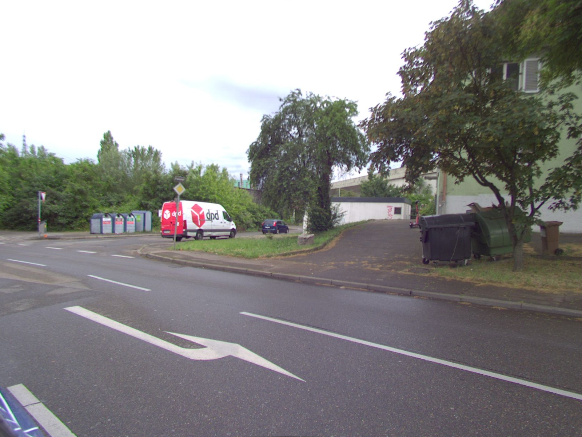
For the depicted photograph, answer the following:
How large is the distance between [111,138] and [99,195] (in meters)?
20.1

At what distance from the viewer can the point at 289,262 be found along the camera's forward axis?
470 inches

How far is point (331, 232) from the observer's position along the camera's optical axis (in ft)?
56.6

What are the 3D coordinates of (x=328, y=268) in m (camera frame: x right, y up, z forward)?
(1.12, -1.43, 10.72)

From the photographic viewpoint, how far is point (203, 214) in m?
24.5

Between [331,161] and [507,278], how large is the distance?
11100 mm

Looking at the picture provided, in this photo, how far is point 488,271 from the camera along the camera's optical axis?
30.2 ft

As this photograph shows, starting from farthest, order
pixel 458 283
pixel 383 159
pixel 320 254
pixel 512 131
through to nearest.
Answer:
1. pixel 320 254
2. pixel 383 159
3. pixel 458 283
4. pixel 512 131

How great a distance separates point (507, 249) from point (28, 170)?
47.4 meters

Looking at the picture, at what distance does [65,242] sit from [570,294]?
2622cm

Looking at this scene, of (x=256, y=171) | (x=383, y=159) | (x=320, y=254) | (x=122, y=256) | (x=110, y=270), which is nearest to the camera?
(x=383, y=159)

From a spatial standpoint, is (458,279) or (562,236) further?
(562,236)

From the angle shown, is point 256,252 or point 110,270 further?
point 256,252

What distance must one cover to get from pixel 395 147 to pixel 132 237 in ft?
82.9

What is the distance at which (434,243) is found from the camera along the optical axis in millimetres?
9999

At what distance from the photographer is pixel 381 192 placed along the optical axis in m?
46.0

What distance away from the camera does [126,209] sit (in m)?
37.7

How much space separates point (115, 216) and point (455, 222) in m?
27.9

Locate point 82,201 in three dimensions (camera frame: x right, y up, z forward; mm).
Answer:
(-20311, 1630, 35175)

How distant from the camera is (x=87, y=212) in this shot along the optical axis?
3533 cm

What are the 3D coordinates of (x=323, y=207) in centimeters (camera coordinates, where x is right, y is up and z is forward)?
(167, 55, 1871)

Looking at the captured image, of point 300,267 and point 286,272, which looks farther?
point 300,267

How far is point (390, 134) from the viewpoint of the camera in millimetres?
8216
